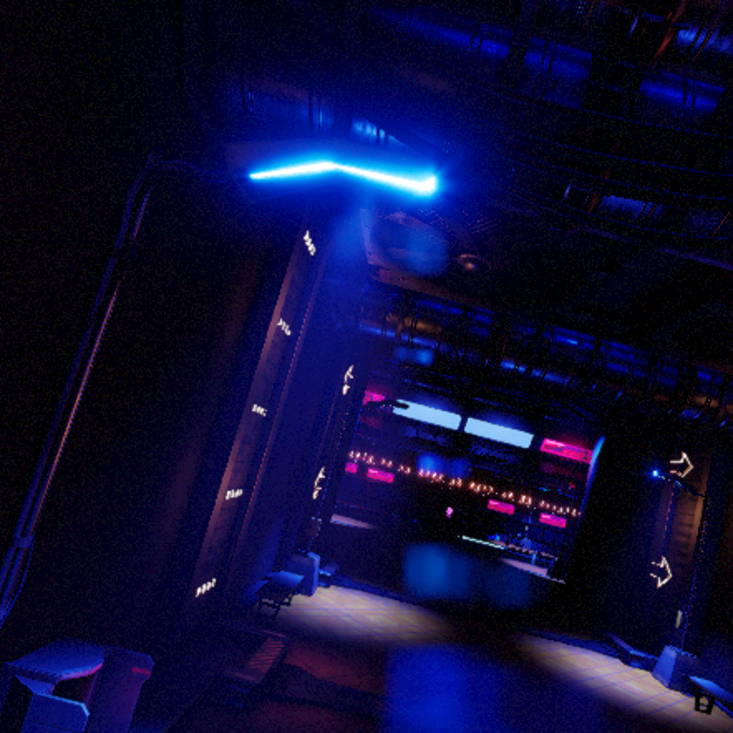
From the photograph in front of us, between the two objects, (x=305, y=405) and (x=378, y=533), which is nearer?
(x=305, y=405)

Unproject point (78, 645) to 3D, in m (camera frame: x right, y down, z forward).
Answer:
(-2.50, 2.47, 4.81)

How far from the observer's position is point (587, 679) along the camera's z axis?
13.2 metres

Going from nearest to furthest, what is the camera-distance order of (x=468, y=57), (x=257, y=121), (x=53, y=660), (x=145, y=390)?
1. (x=53, y=660)
2. (x=468, y=57)
3. (x=257, y=121)
4. (x=145, y=390)

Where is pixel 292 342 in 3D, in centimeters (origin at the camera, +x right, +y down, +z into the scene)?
(-147, -46, 1129)

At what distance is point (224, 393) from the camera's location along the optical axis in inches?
354

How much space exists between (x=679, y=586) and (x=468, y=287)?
13002 millimetres

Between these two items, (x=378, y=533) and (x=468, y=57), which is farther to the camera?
(x=378, y=533)

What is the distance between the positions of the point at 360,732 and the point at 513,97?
899 cm

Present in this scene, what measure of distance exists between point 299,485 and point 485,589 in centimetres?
1084

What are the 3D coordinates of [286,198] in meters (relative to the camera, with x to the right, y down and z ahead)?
(-1.33, -2.87, 9.59)

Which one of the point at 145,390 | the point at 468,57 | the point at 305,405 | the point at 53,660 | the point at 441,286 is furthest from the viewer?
the point at 305,405

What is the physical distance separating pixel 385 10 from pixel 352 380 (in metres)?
15.3

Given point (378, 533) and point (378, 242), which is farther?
point (378, 533)

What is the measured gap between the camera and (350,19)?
5043 mm

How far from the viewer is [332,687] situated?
30.7ft

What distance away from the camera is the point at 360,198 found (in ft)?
30.5

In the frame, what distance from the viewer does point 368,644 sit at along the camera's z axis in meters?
12.2

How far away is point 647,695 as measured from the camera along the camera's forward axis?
12872 mm

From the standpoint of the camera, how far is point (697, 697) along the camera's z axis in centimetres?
1255

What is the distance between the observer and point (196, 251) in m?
7.00

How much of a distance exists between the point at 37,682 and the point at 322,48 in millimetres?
5644

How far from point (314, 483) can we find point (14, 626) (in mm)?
14065
